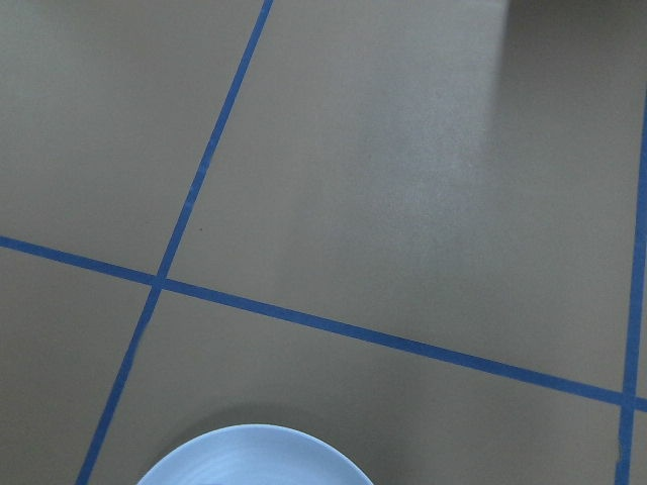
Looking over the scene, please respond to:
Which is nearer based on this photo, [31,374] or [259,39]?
[31,374]

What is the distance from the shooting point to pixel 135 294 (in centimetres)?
42.7

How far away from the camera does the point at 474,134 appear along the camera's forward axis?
0.449 m

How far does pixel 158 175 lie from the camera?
1.522 ft

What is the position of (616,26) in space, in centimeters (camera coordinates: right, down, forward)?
(29.7, -21.9, 47.4)

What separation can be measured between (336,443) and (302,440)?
36 millimetres

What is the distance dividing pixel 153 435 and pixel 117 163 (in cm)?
26.4

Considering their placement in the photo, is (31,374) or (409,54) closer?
(31,374)

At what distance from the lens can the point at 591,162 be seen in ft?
1.413

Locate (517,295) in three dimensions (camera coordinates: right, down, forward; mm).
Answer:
(164, 47, 398)

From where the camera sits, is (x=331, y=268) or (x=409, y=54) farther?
(x=409, y=54)

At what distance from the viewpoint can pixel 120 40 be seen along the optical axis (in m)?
0.521

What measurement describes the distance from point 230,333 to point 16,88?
1.225 feet

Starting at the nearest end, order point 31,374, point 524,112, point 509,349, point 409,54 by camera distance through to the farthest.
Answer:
point 509,349
point 31,374
point 524,112
point 409,54

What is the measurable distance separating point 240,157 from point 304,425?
0.843ft

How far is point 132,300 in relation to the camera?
42.5cm

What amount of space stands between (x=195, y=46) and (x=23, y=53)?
0.660 feet

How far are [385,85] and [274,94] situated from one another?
11.4cm

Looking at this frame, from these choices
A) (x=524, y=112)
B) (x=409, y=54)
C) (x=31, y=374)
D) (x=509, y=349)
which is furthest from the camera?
(x=409, y=54)

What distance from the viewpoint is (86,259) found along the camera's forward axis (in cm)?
44.2

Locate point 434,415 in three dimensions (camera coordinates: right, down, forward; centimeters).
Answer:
(8.8, 14.0, 37.5)

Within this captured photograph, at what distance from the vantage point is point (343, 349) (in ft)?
1.302

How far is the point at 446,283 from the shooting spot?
0.407 m
